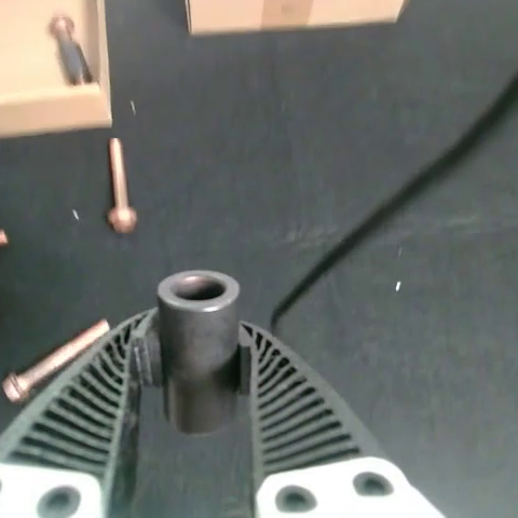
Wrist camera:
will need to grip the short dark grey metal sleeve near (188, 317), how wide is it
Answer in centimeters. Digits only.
1.9
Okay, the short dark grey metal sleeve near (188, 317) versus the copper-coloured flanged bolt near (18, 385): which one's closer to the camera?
short dark grey metal sleeve
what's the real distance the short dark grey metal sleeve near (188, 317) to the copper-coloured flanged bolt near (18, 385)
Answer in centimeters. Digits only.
25.0
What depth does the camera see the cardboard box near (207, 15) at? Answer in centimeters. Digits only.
40.2
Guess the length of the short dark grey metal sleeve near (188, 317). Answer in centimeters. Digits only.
4.2
